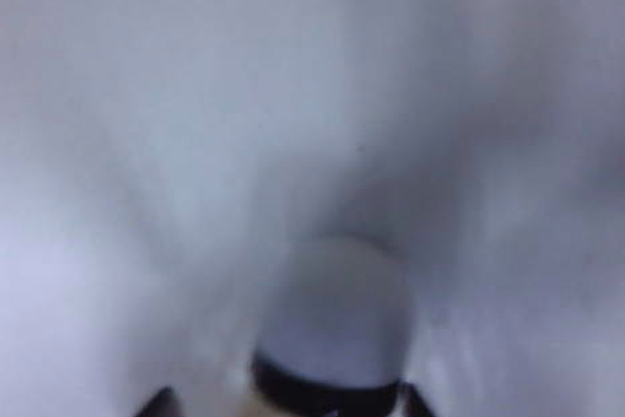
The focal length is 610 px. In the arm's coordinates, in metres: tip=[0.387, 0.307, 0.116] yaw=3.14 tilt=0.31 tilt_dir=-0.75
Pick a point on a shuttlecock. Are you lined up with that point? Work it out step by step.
Shuttlecock: at (339, 317)
Going straight down, the gripper lands at: (327, 325)
Gap right in the image ≈ 0.003 m
Gap up in the image ≈ 0.002 m
Image right, in the arm's axes = (cos(yaw), sin(yaw)) = (cos(3.14), sin(3.14)) = (-1.000, 0.002)
Image up, in the arm's axes = (-sin(yaw), cos(yaw)) = (-0.002, -1.000)
Move = gap right · image right + gap up · image up = 0.003 · (-1.000, 0.002) + 0.002 · (-0.002, -1.000) = (-0.003, -0.002) m
New position = tip + move = (0.387, 0.307) + (-0.003, -0.002) = (0.384, 0.305) m
Length of the move = √((-0.003)² + (-0.002)²) = 0.004 m
Lined up (within 0.02 m)? 0.004 < 0.02, so yes
